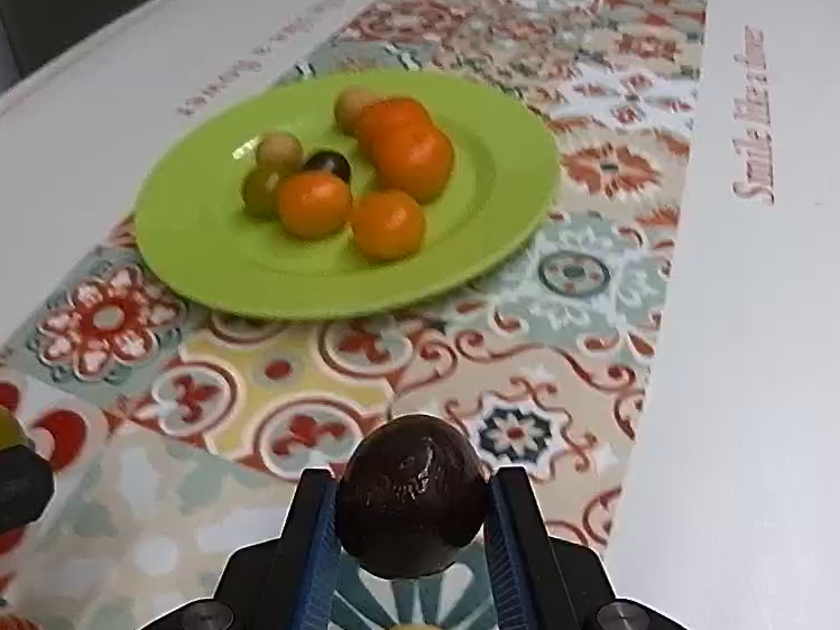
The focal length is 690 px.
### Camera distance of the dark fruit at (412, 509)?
0.109 metres.

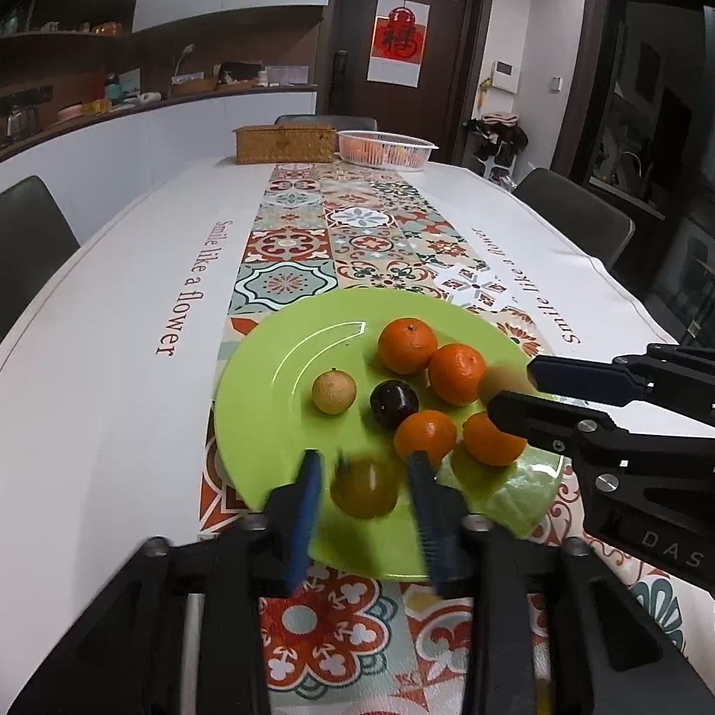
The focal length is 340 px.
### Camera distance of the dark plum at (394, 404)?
0.191 metres.

